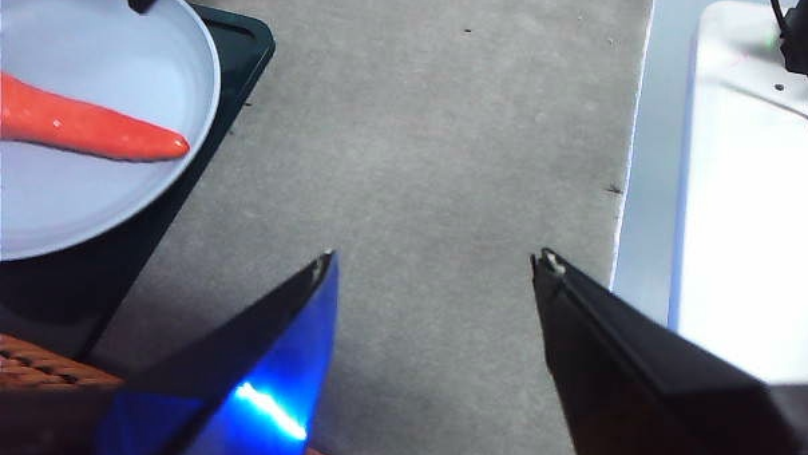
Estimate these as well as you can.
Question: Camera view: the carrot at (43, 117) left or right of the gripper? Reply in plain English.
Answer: The lateral correction needed for the carrot at (43, 117) is to the left.

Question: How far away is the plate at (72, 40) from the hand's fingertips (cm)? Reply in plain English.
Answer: The plate at (72, 40) sits 39.9 cm from the gripper's fingertips.

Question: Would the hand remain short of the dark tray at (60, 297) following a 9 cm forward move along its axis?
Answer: yes

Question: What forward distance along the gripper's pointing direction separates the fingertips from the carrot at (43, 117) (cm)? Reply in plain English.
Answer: Moving straight along its axis, the tool tip reaches the level of the carrot at (43, 117) after 24.0 cm.

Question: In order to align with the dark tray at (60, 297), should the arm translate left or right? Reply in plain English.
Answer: Relative to the end effector, the dark tray at (60, 297) falls on the left.

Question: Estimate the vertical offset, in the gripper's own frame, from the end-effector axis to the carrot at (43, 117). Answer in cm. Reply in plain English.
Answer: The up/down move of the end effector in its own frame that lines it up with the carrot at (43, 117) is 3.8 cm down.

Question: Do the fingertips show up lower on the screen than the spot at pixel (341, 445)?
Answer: No.

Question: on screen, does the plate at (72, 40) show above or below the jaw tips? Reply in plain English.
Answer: The plate at (72, 40) appears above the jaw tips in the image.

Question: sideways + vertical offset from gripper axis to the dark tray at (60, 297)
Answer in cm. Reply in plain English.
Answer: Aligning the claw with the dark tray at (60, 297) in the tool frame takes 21.1 cm to the left and 12.6 cm down.

